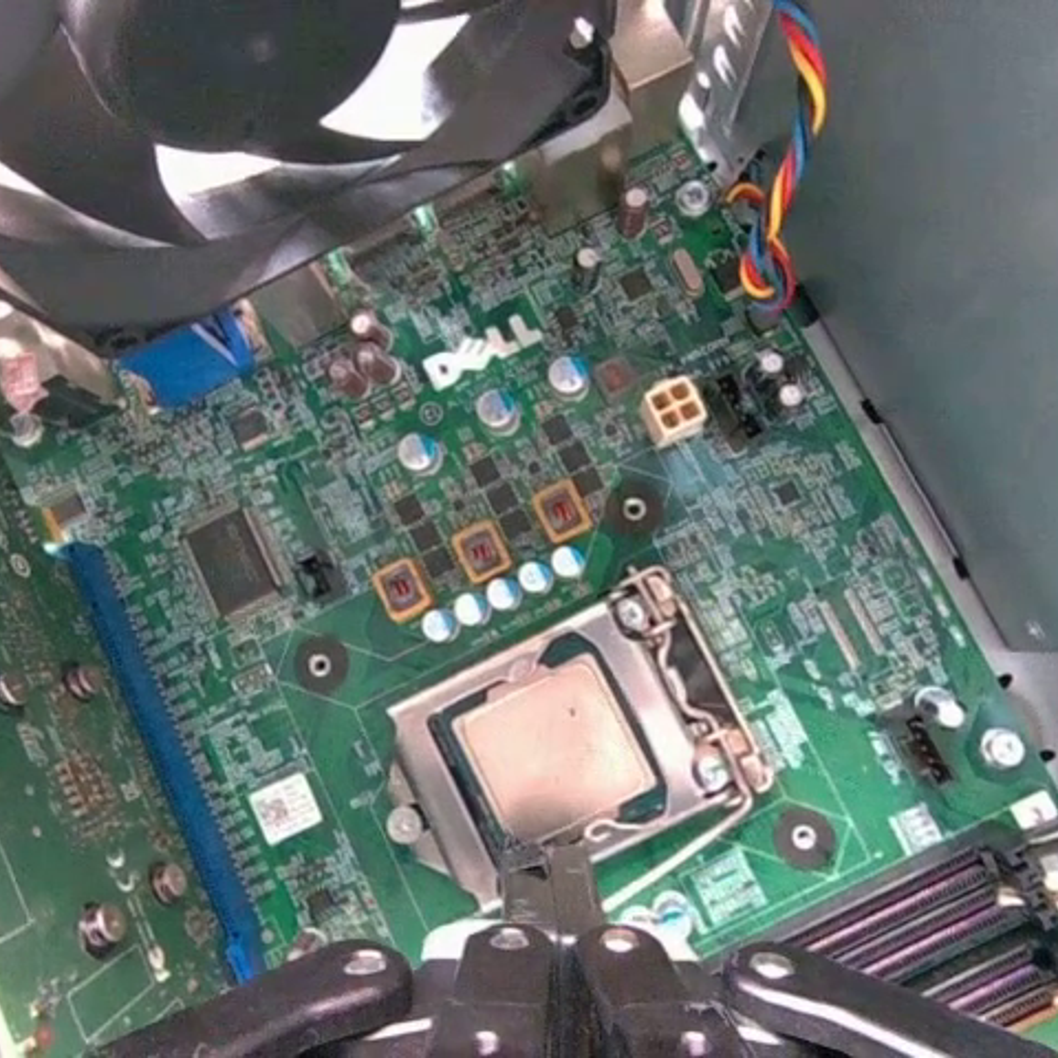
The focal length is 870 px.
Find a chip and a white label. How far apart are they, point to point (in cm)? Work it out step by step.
Chip: pixel (223, 545), depth ≈ 19.2 cm
White label: pixel (283, 805), depth ≈ 18.6 cm
Offset in the image plane ≈ 5.7 cm
Depth offset = 19.2 - 18.6 = 0.6 cm
Total distance = √(offset in the image plane² + depth offset²) = √(5.7² + 0.6²) = 5.7 cm
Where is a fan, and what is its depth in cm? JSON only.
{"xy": [67, 93], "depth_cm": 10.2}
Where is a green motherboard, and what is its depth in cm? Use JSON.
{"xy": [254, 512], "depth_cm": 19.4}
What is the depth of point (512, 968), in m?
0.096
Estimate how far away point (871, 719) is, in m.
0.179
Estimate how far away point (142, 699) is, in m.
0.184
